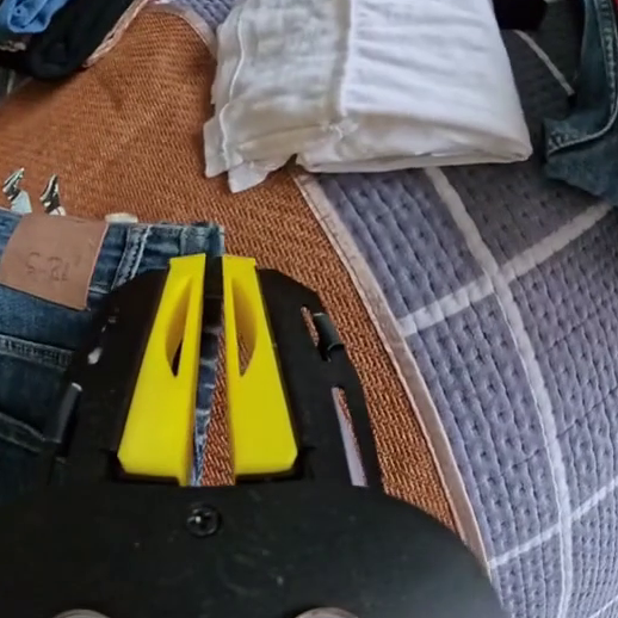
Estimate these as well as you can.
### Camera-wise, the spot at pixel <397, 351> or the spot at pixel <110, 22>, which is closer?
the spot at pixel <397, 351>

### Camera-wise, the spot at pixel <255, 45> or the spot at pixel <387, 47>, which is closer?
the spot at pixel <387, 47>

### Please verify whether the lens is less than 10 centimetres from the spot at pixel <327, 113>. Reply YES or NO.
NO

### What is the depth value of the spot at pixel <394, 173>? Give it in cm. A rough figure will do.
24 centimetres

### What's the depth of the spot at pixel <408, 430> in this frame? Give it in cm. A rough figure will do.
22 centimetres

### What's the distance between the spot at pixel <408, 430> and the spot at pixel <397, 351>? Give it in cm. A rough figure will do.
5 centimetres

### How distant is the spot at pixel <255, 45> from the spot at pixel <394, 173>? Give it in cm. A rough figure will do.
18 centimetres

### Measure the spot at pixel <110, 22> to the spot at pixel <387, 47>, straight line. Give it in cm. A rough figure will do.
36 centimetres

